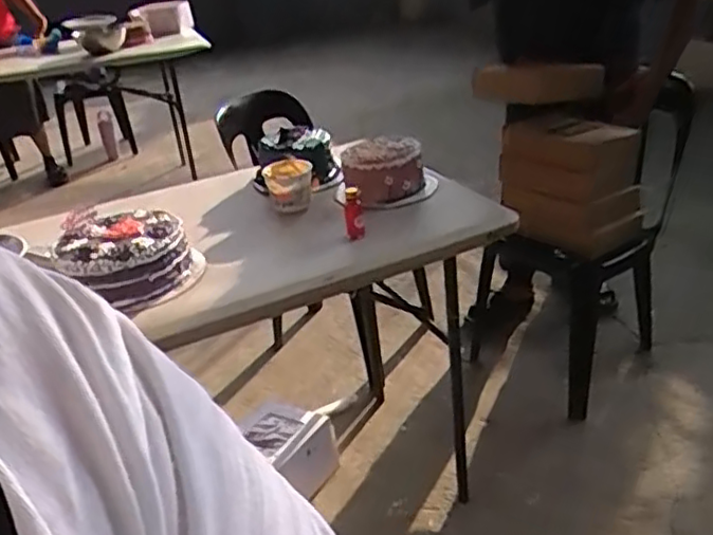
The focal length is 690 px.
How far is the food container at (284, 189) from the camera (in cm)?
131.9
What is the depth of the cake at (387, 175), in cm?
134.8
